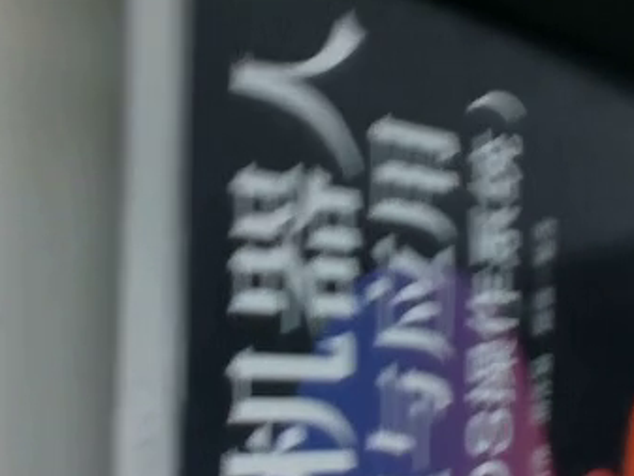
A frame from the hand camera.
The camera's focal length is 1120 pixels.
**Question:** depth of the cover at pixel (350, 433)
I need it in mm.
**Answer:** 215

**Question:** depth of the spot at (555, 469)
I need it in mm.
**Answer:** 262

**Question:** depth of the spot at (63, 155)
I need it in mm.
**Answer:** 255

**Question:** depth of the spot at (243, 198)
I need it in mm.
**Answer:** 202

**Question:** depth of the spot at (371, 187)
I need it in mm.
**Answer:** 225

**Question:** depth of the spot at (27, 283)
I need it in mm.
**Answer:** 243

